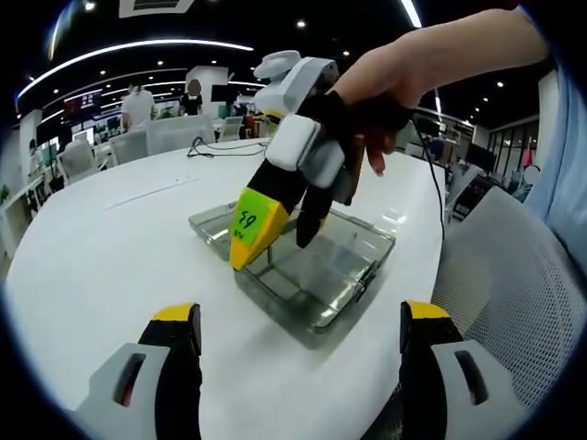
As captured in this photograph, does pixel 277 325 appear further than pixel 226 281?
No

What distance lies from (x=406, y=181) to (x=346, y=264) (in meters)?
0.60

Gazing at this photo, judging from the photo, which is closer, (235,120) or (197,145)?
(197,145)

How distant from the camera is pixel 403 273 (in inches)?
9.08

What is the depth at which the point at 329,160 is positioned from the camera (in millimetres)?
123

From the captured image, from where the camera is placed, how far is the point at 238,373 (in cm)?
11.6

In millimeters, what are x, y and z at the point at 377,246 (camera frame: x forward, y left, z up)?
(232, -108, -35)

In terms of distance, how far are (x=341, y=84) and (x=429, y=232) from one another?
0.35m

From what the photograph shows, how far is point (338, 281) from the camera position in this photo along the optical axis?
216mm

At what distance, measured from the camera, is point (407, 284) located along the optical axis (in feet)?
0.70

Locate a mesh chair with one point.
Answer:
(516, 304)

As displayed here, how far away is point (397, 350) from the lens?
0.14m

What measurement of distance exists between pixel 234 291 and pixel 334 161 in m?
0.16

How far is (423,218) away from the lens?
38.7 centimetres

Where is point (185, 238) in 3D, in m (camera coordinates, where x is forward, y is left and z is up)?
(0.261, 0.161, -0.028)

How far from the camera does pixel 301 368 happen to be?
0.13 m

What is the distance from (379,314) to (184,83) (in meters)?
6.17

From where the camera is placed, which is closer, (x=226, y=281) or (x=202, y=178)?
(x=226, y=281)

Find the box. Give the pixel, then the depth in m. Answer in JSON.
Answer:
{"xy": [317, 276], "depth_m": 0.222}
